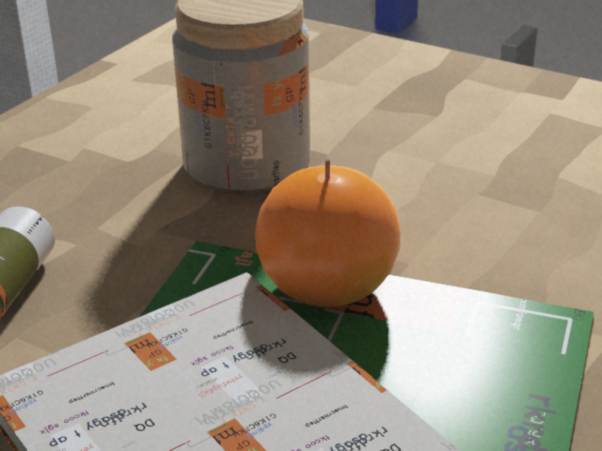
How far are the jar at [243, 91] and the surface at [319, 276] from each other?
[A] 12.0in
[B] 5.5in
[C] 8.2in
[B] 5.5in
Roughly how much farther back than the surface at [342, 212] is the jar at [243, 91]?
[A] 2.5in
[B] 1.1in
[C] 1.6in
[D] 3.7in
[D] 3.7in
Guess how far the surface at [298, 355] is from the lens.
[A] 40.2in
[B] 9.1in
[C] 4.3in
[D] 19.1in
[D] 19.1in
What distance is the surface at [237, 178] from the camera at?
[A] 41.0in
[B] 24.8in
[B] 24.8in
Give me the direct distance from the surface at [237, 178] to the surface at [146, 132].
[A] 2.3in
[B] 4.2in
[B] 4.2in
